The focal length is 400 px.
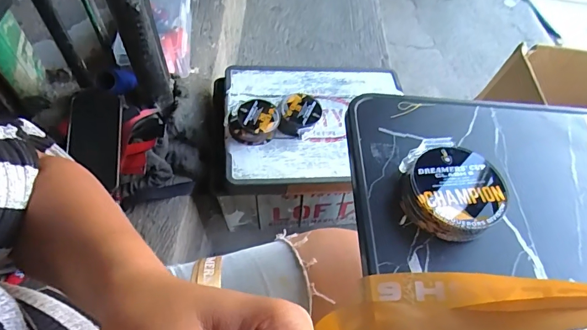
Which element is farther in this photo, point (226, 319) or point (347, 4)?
point (347, 4)

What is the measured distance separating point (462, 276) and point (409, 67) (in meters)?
1.314

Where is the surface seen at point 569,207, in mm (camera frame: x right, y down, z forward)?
(237, 37, 345)

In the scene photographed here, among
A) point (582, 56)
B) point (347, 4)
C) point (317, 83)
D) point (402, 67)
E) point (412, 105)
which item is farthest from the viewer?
point (402, 67)

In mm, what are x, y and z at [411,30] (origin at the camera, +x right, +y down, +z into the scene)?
(467, -534, 1583)

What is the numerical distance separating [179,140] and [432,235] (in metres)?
0.546

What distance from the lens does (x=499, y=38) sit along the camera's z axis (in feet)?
5.225

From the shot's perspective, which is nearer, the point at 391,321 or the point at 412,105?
the point at 391,321

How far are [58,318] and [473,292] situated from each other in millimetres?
312

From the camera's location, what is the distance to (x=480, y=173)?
32.1 cm

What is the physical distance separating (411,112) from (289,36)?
2.904 ft

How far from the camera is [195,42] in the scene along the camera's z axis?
901 millimetres

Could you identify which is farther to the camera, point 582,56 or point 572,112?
point 582,56

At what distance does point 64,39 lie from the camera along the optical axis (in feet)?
2.210

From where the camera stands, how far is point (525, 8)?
1711 mm

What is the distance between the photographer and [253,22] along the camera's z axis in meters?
1.217

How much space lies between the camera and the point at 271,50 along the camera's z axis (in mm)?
1147

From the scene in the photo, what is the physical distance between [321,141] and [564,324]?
1.811ft

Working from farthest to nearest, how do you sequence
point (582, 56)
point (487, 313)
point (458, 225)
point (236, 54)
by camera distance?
point (236, 54)
point (582, 56)
point (458, 225)
point (487, 313)

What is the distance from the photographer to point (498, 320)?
0.780 feet

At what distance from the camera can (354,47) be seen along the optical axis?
46.05 inches

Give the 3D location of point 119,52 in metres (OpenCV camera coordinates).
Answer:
(-0.340, -0.221, 0.777)

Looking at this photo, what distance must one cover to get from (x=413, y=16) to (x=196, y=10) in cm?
103.6
